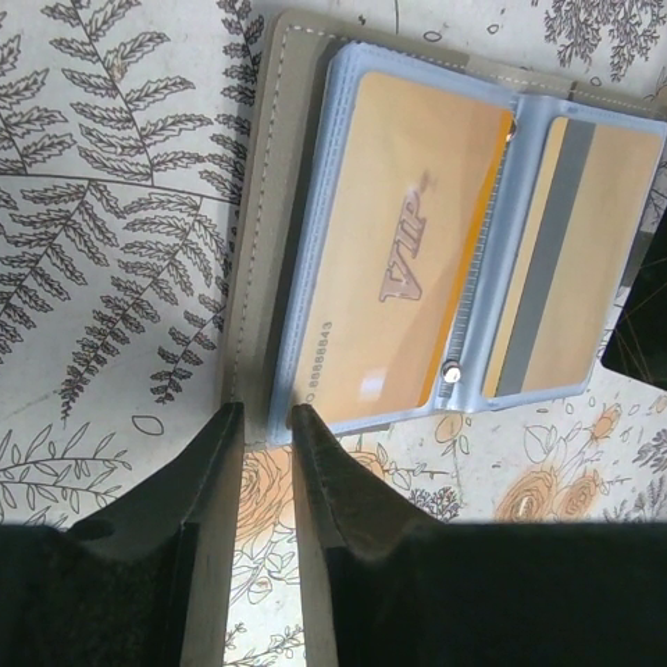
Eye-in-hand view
Prompt: Please tell me the depth of the orange-gold card at [427, 135] as seen from the camera. (in millimetres) Just the number.
Response: 138

Prompt: Please tell me the depth of the card holder at [480, 181] as seen from the camera. (in millimetres) Just the number.
Response: 154

Prompt: Along its longest axis, how long is the orange-gold card at [427, 135]? (in millimetres) Just the number.
Response: 84

